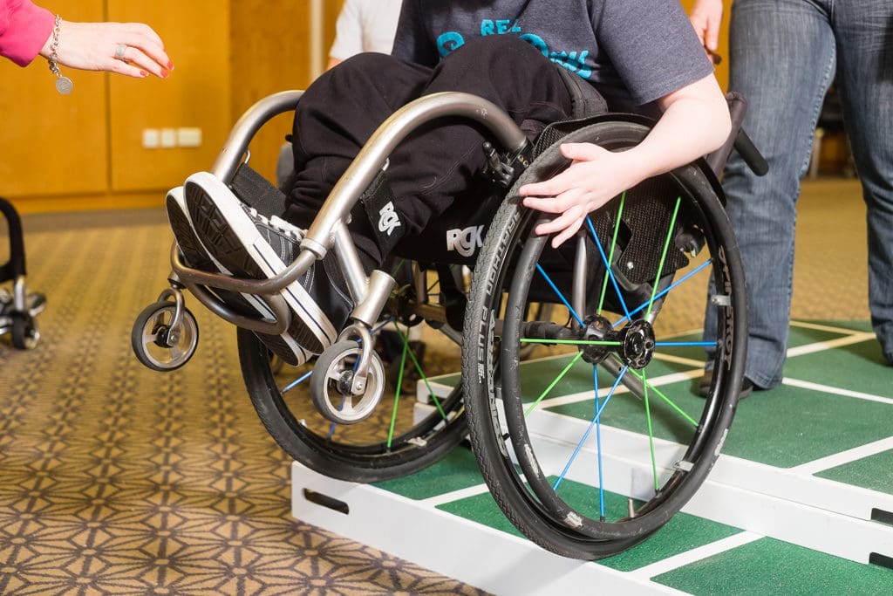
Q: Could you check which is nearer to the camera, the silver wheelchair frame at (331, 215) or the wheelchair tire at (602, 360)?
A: the silver wheelchair frame
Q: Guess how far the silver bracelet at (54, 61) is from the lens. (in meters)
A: about 2.06 m
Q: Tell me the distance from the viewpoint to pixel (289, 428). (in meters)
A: about 2.27 m
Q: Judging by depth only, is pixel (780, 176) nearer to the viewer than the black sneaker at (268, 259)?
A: no
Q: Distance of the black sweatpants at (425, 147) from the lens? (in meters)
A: about 1.97 m
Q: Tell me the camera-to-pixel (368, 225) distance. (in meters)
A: about 1.95 m
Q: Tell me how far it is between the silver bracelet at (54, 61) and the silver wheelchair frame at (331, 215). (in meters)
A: about 0.48 m
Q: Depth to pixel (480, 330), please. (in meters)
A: about 1.93 m
